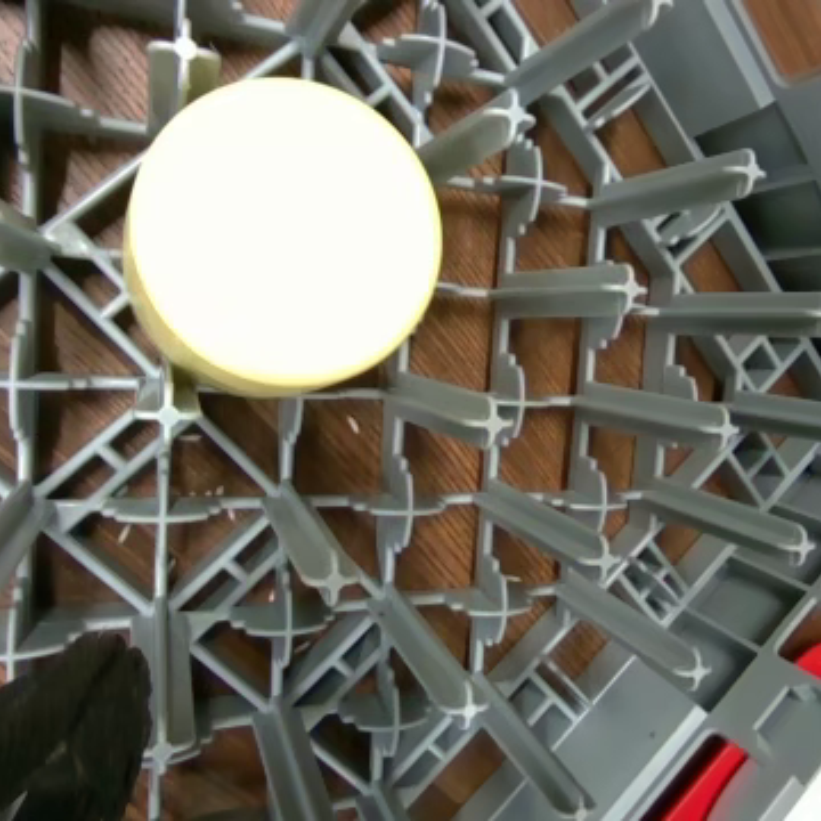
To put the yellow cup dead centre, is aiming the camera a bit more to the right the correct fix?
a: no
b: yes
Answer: a
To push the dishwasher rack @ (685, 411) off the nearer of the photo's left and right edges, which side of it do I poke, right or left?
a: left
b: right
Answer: a
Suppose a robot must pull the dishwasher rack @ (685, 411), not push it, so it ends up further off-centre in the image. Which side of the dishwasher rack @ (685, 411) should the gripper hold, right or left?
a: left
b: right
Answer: b
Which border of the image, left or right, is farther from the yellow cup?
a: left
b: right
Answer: b
